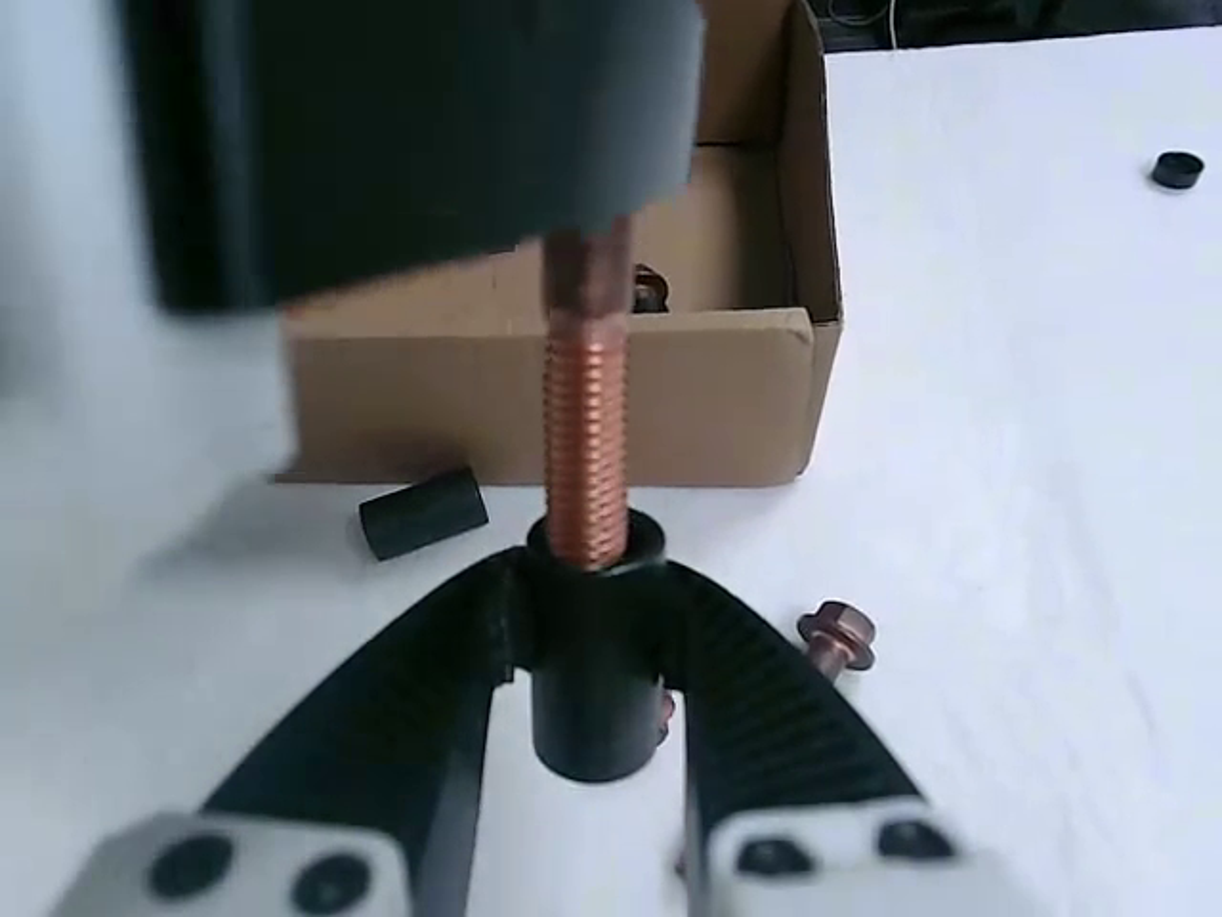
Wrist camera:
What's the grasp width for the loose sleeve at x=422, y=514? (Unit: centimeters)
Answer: Around 1.7 cm.
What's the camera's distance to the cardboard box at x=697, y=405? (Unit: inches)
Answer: Around 8.9 in.
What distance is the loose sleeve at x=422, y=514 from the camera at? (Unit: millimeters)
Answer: Around 242 mm.
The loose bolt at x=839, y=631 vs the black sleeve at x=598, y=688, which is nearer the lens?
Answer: The black sleeve.
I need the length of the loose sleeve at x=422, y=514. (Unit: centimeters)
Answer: Around 3.4 cm.
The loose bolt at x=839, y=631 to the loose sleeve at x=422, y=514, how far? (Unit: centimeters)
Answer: Around 11.7 cm.
